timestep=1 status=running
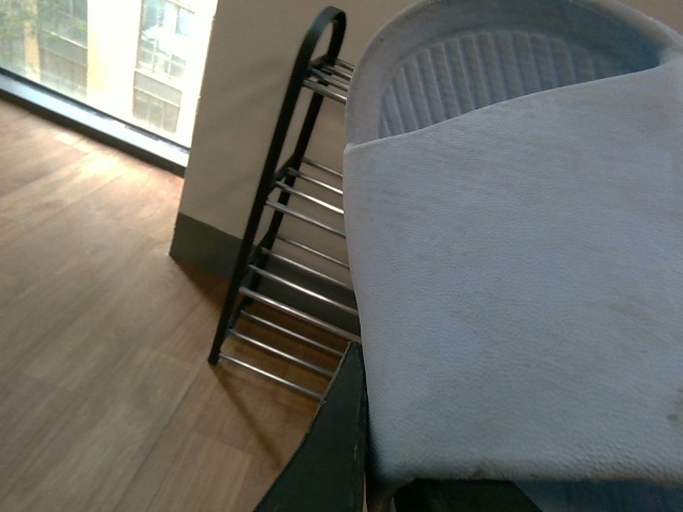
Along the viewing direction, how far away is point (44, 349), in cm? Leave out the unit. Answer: 64.9
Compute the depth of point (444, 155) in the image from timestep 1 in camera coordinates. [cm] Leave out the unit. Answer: 8.9
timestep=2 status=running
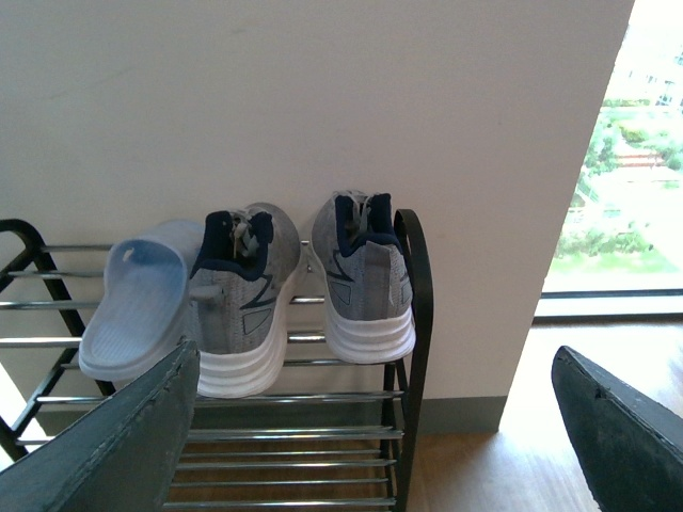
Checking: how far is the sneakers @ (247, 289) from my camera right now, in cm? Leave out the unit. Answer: 33.4
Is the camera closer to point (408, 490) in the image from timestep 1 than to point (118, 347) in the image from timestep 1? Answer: yes
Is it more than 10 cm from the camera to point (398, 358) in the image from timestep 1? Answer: no
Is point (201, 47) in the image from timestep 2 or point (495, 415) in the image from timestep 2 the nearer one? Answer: point (201, 47) in the image from timestep 2
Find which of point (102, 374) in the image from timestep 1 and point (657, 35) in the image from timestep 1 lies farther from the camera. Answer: point (102, 374) in the image from timestep 1
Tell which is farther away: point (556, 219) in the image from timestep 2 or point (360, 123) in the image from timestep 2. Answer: point (556, 219) in the image from timestep 2
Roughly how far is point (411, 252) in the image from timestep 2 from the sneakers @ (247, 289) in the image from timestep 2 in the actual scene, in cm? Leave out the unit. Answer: 13.7
